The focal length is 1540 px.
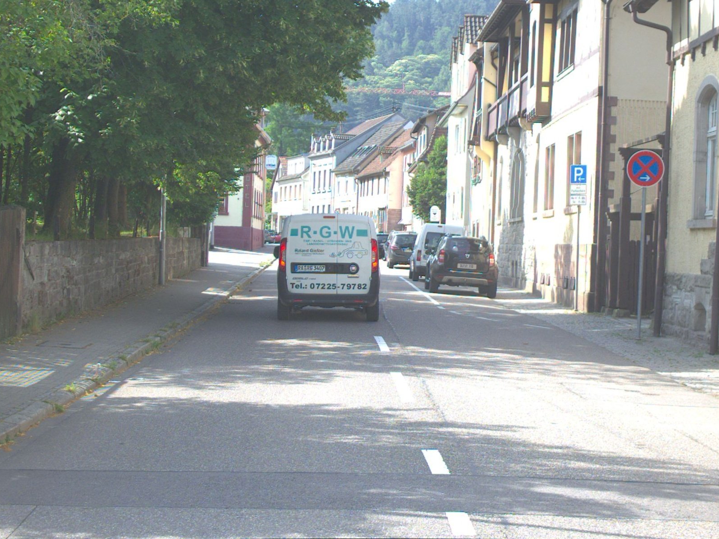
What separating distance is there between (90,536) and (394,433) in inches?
163

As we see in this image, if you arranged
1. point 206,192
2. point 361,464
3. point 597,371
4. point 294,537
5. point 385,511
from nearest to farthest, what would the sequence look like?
point 294,537, point 385,511, point 361,464, point 597,371, point 206,192

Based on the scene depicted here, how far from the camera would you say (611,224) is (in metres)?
33.4

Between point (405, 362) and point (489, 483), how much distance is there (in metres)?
8.41

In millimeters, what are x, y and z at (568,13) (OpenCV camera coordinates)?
(5539, -6722, 40713)

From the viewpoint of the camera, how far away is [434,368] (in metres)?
16.9

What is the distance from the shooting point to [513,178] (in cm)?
5625

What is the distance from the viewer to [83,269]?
74.7ft

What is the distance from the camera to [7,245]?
17.3 metres

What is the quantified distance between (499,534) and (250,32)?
17658 millimetres

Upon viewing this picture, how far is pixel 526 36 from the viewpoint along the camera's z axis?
4994cm

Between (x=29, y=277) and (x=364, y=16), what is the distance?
35.0ft

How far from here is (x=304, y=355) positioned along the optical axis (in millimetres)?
18361

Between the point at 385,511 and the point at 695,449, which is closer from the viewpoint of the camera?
the point at 385,511

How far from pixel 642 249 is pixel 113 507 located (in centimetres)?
2429

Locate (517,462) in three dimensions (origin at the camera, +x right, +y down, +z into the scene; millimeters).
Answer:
(1045, 1265, 10178)

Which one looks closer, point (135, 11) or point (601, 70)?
point (135, 11)

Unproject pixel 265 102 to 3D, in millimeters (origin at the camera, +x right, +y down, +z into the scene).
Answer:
(-1768, -3118, 28963)

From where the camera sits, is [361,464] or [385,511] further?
[361,464]

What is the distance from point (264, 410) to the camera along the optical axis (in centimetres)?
1272

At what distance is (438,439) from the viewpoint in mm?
11119

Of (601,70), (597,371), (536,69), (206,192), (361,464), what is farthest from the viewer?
(536,69)

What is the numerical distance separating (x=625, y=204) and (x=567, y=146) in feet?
23.3
